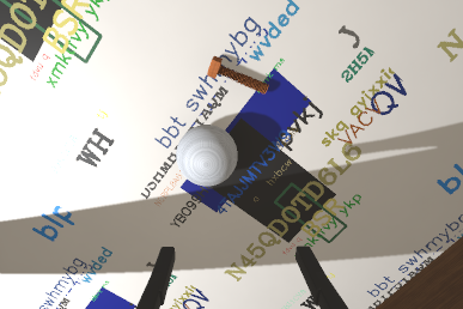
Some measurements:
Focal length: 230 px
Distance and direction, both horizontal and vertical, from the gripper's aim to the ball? Left: 2.3 cm, then up: 4.3 cm.
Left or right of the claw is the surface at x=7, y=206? Left.
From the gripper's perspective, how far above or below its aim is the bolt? Up: 11.6 cm.
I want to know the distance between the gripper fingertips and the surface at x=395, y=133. 26.1 cm.
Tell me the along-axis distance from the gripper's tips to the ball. 8.5 cm.
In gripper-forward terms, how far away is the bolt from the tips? 13.9 cm.
